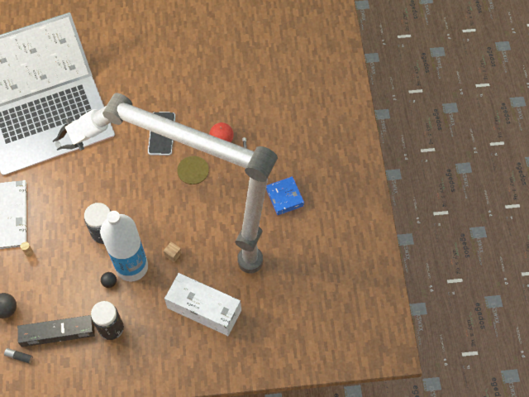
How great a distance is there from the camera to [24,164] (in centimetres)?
257.6

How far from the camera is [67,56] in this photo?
2.650m

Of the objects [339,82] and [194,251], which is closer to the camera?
[194,251]

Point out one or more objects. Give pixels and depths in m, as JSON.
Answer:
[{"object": "bottle", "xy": [124, 246], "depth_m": 2.227}, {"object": "laptop", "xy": [43, 93], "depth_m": 2.683}]

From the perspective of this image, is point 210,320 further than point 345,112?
No

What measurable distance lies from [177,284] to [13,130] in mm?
713

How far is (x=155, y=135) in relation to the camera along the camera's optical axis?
2618 millimetres

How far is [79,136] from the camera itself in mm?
2241

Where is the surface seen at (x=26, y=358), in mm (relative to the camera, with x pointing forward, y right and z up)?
(2313, -605, -407)

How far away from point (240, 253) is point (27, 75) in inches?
32.76

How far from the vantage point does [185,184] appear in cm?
255.4

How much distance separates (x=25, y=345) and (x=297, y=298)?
0.714 m

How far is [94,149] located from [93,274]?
386 millimetres

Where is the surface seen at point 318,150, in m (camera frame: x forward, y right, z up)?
(2.599, 0.155, 0.138)

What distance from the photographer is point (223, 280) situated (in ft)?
7.952

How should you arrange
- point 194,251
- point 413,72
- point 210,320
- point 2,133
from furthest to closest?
point 413,72, point 2,133, point 194,251, point 210,320

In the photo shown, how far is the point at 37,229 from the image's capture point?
2.498 metres

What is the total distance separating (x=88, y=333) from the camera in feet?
7.655
